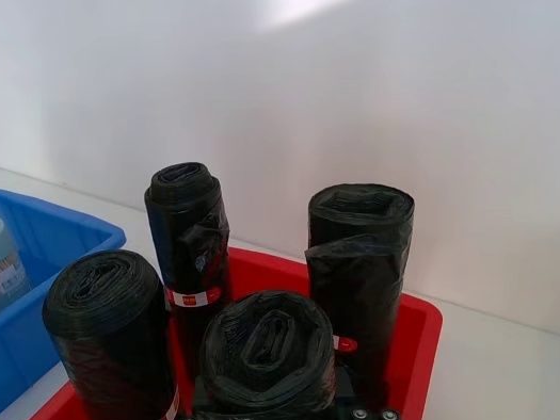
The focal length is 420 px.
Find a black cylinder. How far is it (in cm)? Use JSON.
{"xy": [106, 317], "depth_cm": 13.9}
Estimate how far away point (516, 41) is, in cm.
25.1
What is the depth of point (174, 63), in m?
0.375
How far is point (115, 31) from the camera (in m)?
0.386
